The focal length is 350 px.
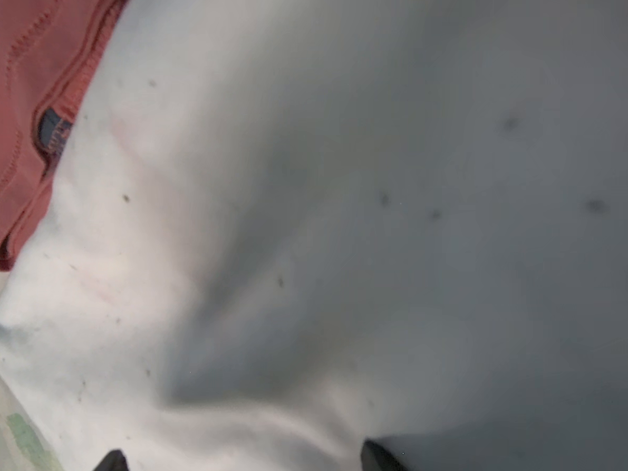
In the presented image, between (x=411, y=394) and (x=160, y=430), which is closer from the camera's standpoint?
(x=411, y=394)

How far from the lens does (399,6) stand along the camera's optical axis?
0.077 m

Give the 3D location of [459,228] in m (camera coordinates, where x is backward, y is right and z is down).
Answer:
(-0.084, 0.029, -0.001)

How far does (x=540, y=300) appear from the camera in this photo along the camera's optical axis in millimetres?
84

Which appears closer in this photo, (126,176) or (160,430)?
(126,176)

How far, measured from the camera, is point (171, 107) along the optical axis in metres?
0.084

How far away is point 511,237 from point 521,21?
0.038 meters

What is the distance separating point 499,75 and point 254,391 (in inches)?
3.53

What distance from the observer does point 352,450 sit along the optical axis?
0.095m

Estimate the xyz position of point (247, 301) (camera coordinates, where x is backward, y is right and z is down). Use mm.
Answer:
(-96, -19, 17)

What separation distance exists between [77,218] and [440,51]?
0.103 meters

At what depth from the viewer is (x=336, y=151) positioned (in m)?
0.084

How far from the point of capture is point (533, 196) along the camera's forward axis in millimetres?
82

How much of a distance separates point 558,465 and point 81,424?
0.152 metres

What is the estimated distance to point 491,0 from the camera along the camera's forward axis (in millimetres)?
77

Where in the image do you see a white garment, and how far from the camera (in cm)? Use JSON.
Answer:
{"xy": [336, 207], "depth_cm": 8.7}

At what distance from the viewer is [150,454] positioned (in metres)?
0.115
